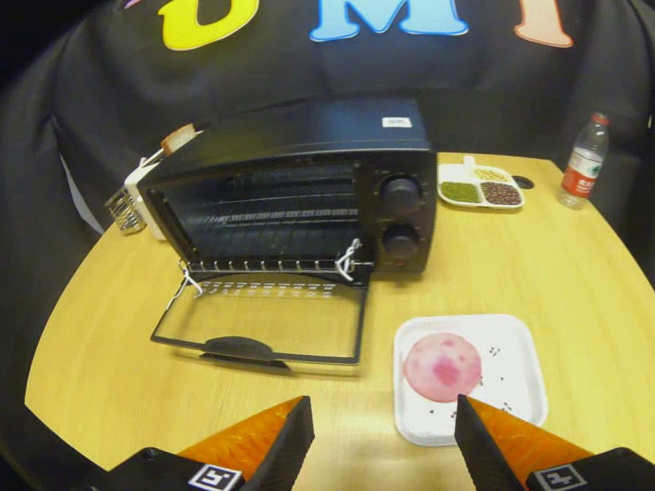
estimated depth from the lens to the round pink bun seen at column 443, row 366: 26.8 cm.
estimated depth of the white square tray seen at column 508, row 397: 22.4 cm.
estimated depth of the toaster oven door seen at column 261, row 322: 36.6 cm.
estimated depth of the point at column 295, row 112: 40.2 cm.
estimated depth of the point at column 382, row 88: 61.5 cm.
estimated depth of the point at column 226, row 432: 9.7 cm.
